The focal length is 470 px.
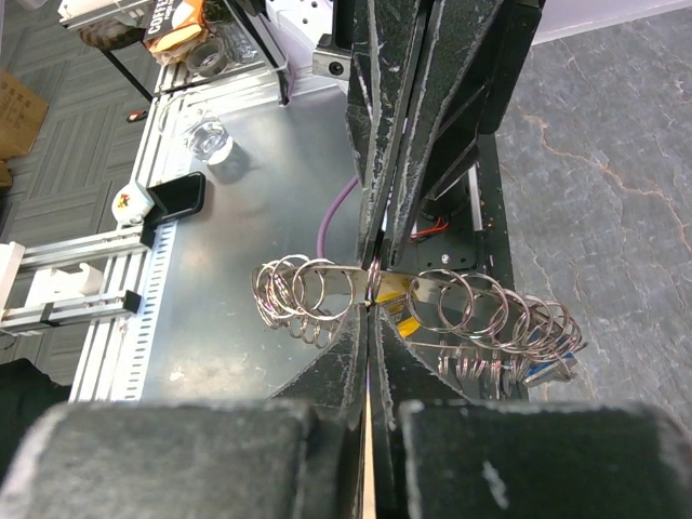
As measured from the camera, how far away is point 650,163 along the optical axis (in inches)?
20.42

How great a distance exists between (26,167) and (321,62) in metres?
2.879

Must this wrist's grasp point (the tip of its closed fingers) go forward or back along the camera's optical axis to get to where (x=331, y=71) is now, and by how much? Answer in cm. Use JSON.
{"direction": "forward", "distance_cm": 3.9}

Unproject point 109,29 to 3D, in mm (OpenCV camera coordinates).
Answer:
(-669, -653, 1357)

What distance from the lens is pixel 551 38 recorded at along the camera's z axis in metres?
0.648

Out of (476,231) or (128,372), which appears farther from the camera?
(128,372)

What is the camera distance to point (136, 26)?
1225 millimetres

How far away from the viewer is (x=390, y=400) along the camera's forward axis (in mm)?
76

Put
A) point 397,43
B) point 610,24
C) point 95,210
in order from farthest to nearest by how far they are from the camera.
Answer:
point 95,210 → point 610,24 → point 397,43

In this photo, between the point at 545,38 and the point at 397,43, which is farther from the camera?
the point at 545,38

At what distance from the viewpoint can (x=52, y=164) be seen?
2432mm

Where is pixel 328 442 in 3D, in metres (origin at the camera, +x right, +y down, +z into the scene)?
(-0.002, 0.016, 0.042)

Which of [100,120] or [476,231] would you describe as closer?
[476,231]

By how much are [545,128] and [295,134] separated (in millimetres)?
374

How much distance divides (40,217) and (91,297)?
6.231 ft

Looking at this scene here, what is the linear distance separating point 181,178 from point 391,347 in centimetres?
73.9

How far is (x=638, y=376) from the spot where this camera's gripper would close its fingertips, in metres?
0.412

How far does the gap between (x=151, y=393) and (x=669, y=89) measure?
769 millimetres

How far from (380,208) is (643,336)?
44.1 cm

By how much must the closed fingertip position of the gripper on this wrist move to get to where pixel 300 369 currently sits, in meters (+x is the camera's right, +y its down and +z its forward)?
(-0.062, 0.115, 0.421)

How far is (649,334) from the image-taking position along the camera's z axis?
1.466 ft

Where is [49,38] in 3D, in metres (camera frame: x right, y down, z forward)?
(-1.892, -1.414, 3.077)

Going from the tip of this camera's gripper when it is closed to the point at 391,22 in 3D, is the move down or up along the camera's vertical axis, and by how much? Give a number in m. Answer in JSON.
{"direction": "up", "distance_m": 0.082}

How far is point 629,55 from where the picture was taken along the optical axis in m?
0.588

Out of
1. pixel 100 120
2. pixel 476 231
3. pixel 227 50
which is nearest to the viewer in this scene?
pixel 476 231

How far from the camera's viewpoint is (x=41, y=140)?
2.569m

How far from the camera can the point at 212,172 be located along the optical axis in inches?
30.54
